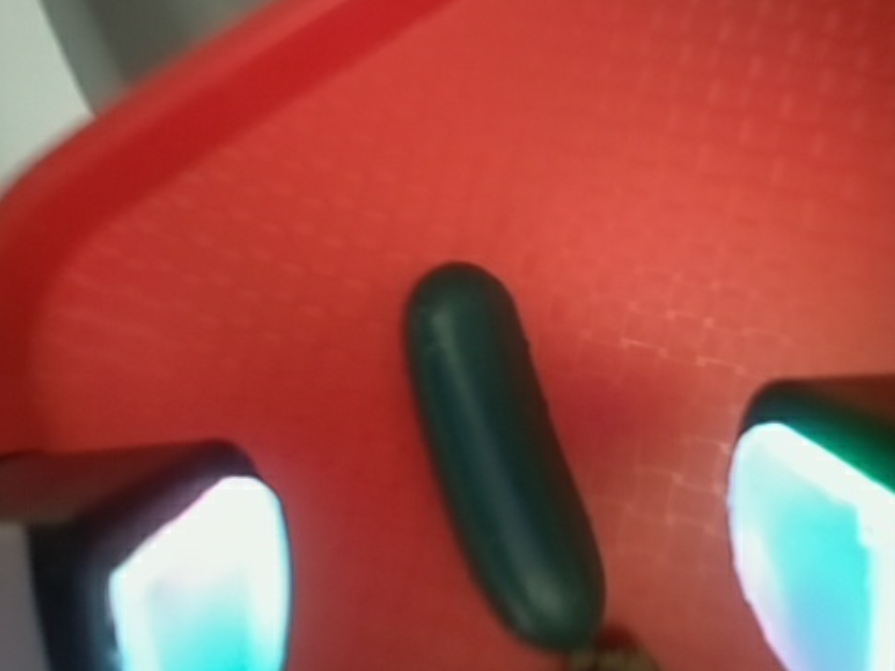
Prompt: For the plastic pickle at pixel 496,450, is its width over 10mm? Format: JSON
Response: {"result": true}

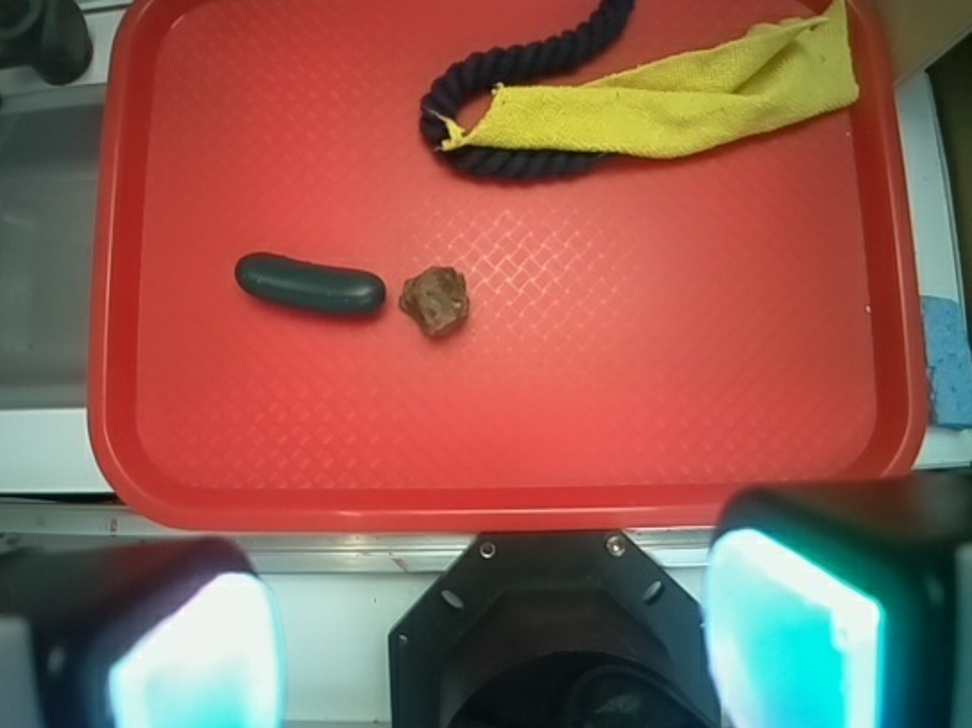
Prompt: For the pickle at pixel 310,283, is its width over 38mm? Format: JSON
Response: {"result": false}

